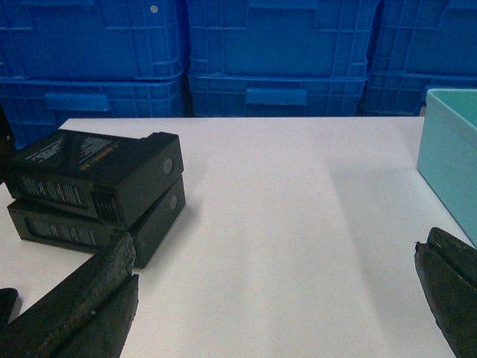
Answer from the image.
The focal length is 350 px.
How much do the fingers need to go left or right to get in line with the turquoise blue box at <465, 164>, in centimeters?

In the left-right direction, the turquoise blue box at <465, 164> is displaced from the claw by 19.3 centimeters right.

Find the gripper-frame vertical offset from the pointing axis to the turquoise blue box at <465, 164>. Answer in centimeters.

In the tool frame, the vertical correction needed to align with the turquoise blue box at <465, 164> is 10.1 centimeters down.

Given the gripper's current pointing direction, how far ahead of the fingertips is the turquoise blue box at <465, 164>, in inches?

The along-axis distance from the fingertips to the turquoise blue box at <465, 164> works out to 8.0 inches.

